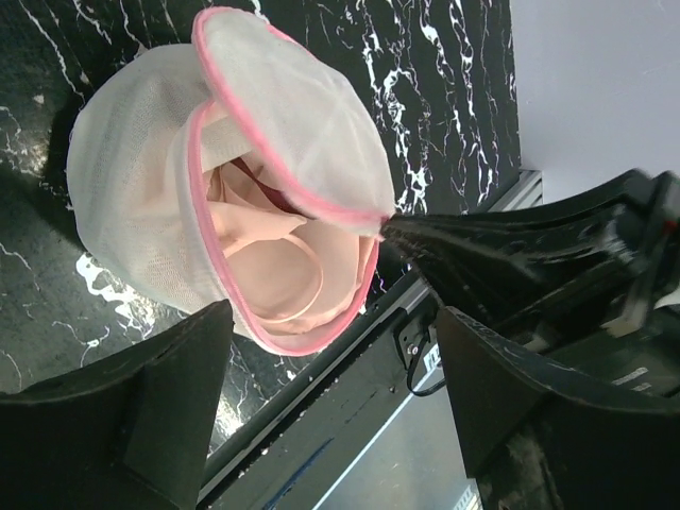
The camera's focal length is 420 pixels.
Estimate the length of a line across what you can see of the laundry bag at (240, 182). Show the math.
Physical size ≈ 18.2 cm
Endpoints: (104, 85), (371, 276)
Size in the image = √((371 − 104)² + (276 − 85)²) = 328 px
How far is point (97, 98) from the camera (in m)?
0.213
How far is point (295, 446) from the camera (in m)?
0.419
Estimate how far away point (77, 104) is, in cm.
23.8
